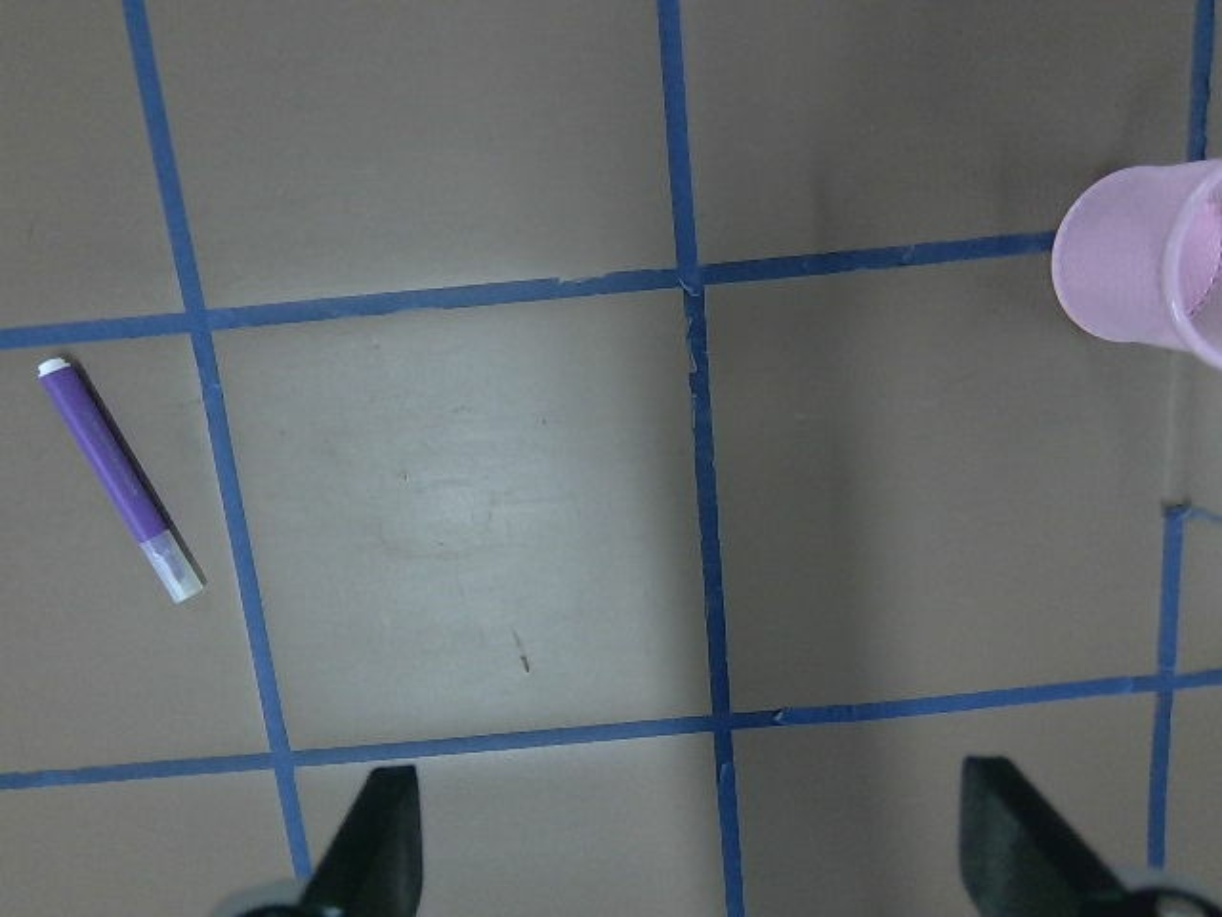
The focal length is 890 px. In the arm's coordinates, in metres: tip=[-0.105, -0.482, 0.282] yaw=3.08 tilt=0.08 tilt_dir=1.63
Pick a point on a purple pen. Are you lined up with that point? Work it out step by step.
Purple pen: at (79, 409)
Where the gripper would land: (638, 462)
Error right in the picture ~ -0.272 m
Error up in the picture ~ 0.035 m
Picture right, in the arm's axes = (cos(yaw), sin(yaw)) = (cos(3.08), sin(3.08)) = (-0.998, 0.062)
Picture up, in the arm's axes = (-sin(yaw), cos(yaw)) = (-0.062, -0.998)
Move = error right * picture right + error up * picture up = -0.272 * (-0.998, 0.062) + 0.035 * (-0.062, -0.998) = (0.269, -0.052) m
New position = tip + move = (-0.105, -0.482) + (0.269, -0.052) = (0.164, -0.534) m
Distance to move = sqrt(0.269**2 + (-0.052)**2) = 0.274 m
Lined up (within 0.02 m)? 0.274 >= 0.02, so no
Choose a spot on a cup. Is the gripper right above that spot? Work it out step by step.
Cup: at (1138, 239)
Where the gripper would land: (638, 462)
Error right in the picture ~ 0.200 m
Error up in the picture ~ 0.102 m
Picture right, in the arm's axes = (cos(yaw), sin(yaw)) = (cos(3.08), sin(3.08)) = (-0.998, 0.062)
Picture up, in the arm's axes = (-sin(yaw), cos(yaw)) = (-0.062, -0.998)
Move = error right * picture right + error up * picture up = 0.200 * (-0.998, 0.062) + 0.102 * (-0.062, -0.998) = (-0.206, -0.089) m
New position = tip + move = (-0.105, -0.482) + (-0.206, -0.089) = (-0.311, -0.571) m
Distance to move = sqrt((-0.206)**2 + (-0.089)**2) = 0.224 m
Lined up (within 0.02 m)? 0.224 >= 0.02, so no
